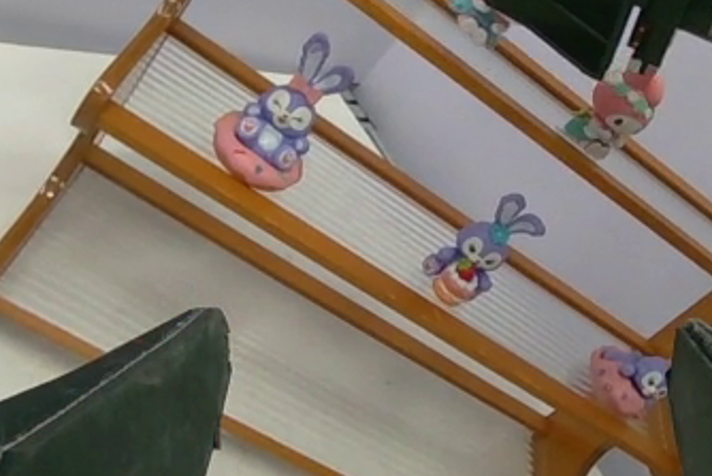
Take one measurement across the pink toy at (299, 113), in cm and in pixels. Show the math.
Real size ≈ 10.1 cm
Edge pixels: (233, 172), (350, 69)
Size in the image = √((350 - 233)² + (172 - 69)²) = 156 px
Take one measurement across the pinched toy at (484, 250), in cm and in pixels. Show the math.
Real size ≈ 8.4 cm
Edge pixels: (435, 291), (531, 213)
Size in the image = √((531 - 435)² + (291 - 213)²) = 124 px
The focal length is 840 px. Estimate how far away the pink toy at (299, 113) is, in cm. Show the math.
Depth = focal length · real size / size in the image = 840 · 10.1 / 156 = 54.4 cm
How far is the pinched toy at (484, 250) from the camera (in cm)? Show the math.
Depth = focal length · real size / size in the image = 840 · 8.4 / 124 = 56.9 cm
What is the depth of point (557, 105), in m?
0.58
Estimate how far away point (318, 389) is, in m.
0.67
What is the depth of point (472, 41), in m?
0.56
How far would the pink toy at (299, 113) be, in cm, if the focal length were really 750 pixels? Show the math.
Depth = focal length · real size / size in the image = 750 · 10.1 / 156 = 48.6 cm
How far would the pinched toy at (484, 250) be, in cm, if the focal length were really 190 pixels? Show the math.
Depth = focal length · real size / size in the image = 190 · 8.4 / 124 = 12.9 cm
